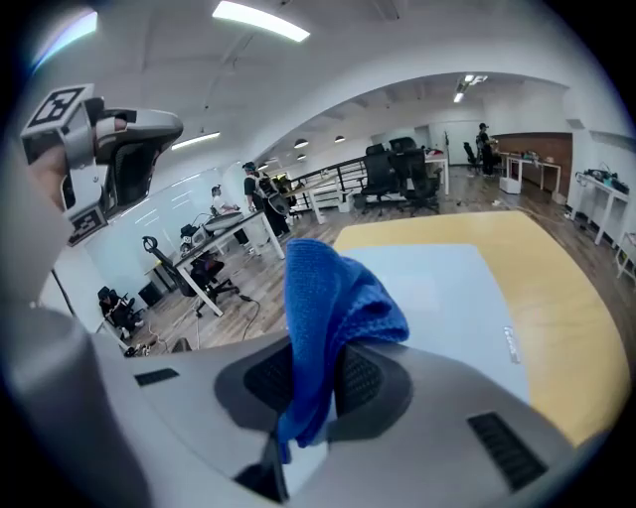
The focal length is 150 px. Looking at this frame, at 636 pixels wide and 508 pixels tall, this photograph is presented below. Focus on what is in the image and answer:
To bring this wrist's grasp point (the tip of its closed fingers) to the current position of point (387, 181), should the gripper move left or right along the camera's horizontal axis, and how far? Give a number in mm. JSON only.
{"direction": "right", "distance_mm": 1164}

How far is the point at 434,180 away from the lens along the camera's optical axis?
5.234 ft

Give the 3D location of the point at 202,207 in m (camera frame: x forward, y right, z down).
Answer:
(3.761, -3.607, -1.468)

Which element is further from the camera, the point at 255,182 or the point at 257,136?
the point at 257,136

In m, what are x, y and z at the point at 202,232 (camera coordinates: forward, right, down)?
(1.351, -1.265, -0.249)

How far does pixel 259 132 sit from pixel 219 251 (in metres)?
3.624

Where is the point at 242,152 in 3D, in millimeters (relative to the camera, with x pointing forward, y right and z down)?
(4178, -2646, -3541)

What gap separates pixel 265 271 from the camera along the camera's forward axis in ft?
6.772

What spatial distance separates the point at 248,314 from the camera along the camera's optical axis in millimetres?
1405

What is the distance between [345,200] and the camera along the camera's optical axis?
3.053 meters

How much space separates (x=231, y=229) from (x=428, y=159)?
11.632 feet

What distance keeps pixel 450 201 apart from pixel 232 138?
606.3 centimetres

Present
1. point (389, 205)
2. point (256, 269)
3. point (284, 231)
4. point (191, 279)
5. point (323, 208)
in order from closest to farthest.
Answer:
1. point (191, 279)
2. point (256, 269)
3. point (389, 205)
4. point (284, 231)
5. point (323, 208)

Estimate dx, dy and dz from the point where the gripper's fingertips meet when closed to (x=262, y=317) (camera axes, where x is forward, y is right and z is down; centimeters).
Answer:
(121.0, -54.3, 53.9)

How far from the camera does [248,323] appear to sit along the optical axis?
4.218 feet

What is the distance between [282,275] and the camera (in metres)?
1.826

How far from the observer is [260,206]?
271.5cm

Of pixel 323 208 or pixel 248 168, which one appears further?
pixel 323 208

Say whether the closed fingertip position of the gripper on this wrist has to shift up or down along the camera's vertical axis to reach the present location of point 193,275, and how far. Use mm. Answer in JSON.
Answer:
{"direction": "down", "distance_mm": 179}

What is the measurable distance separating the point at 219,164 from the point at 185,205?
166.8 cm

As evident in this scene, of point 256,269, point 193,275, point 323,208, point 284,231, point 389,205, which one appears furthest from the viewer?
point 323,208

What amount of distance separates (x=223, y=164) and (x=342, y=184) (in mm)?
3898

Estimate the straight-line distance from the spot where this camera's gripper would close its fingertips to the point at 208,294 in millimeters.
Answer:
2147

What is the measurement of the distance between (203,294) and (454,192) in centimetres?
446.2

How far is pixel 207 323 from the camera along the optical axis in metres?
1.429

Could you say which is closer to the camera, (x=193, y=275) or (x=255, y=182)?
(x=193, y=275)

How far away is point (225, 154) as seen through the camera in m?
3.766
